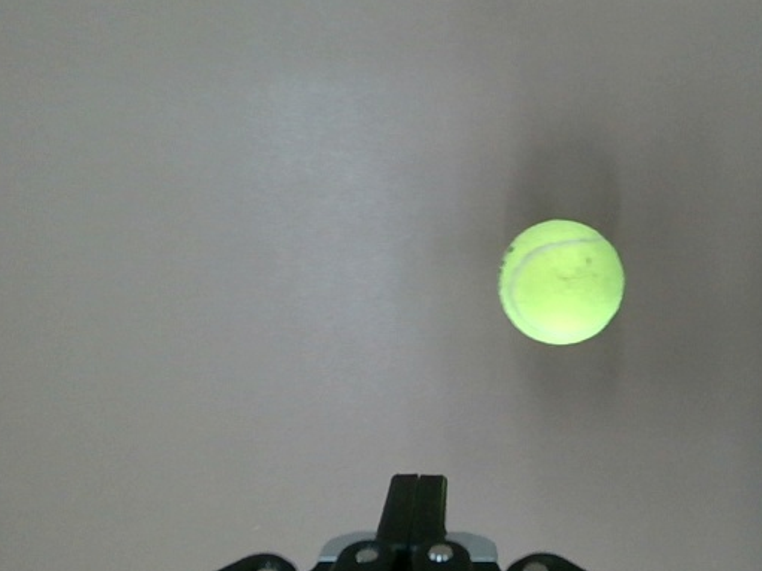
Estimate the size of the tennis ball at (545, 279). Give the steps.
Physical span ≈ 5.8 cm
Edge pixels: (499, 274), (622, 290)
Span in pixels = √((622 - 499)² + (290 - 274)²) = 124 px
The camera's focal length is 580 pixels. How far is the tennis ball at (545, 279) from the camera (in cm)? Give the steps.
Depth = focal length · physical span / span in pixels = 580 · 5.8 / 124 = 27.1 cm
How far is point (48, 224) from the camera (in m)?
0.328
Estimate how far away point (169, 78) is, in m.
0.317
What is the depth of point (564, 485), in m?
0.348
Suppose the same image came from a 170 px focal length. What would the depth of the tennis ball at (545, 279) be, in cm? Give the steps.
Depth = focal length · physical span / span in pixels = 170 · 5.8 / 124 = 8.0 cm
